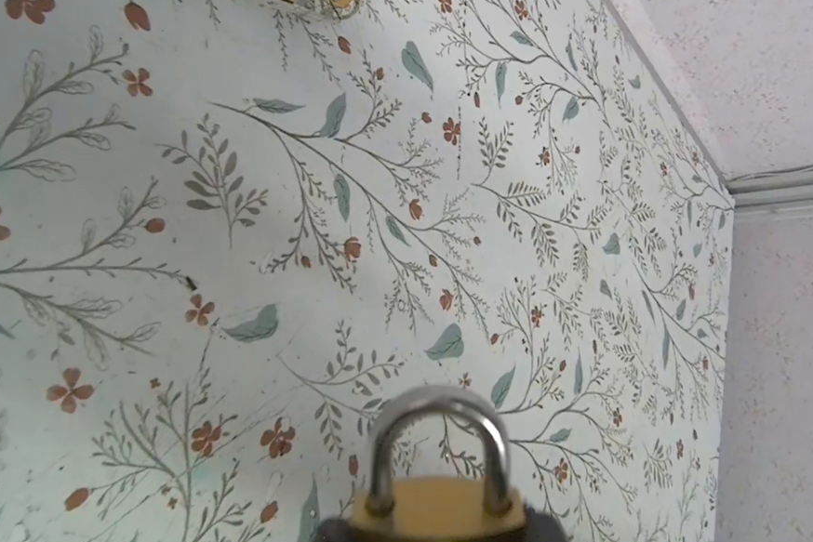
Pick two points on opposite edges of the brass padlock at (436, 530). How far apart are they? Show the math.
Actual span ≈ 2.3 cm
Edges: (350, 524), (521, 536)
Span in the image = √((521 - 350)² + (536 - 524)²) = 171 px
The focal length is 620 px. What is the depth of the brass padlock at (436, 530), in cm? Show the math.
Depth = focal length · actual span / span in the image = 620 · 2.3 / 171 = 8.3 cm
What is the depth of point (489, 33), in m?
0.445
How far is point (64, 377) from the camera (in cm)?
22.8
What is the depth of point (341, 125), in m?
0.337
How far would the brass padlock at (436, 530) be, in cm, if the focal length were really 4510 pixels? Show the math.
Depth = focal length · actual span / span in the image = 4510 · 2.3 / 171 = 60.7 cm
